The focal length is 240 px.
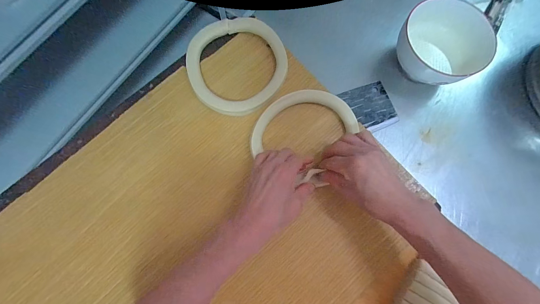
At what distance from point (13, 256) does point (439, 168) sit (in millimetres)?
691

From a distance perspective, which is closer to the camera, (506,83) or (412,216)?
(412,216)

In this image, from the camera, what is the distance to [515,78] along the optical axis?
0.438 meters

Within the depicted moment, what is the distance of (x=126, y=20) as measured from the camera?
96.3 cm

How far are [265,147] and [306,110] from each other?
9.2 centimetres

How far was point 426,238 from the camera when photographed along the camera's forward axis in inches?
9.98

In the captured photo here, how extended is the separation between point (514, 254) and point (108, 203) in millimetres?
632

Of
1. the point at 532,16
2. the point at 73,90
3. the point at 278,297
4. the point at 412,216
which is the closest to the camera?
the point at 412,216

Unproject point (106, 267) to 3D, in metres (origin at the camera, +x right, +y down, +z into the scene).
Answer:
(-0.243, 0.172, 0.353)

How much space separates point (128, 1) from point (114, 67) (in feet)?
0.868

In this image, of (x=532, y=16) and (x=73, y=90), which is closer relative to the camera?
(x=532, y=16)

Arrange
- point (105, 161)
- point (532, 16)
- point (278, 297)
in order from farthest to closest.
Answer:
point (532, 16)
point (105, 161)
point (278, 297)

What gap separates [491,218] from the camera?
0.378 m

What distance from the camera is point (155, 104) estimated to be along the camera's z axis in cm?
39.6

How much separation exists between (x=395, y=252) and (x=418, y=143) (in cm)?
18.4

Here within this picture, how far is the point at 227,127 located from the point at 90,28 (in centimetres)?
86.1

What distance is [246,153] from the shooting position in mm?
377

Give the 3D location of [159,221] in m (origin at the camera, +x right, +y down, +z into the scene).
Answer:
(-0.169, 0.105, 0.362)

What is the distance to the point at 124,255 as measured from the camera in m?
0.356

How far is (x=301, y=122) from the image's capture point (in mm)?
388

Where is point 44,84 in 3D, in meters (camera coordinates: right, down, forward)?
(-0.781, -0.233, 0.822)

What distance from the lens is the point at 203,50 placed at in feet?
1.337

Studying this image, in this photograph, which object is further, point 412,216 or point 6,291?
point 6,291
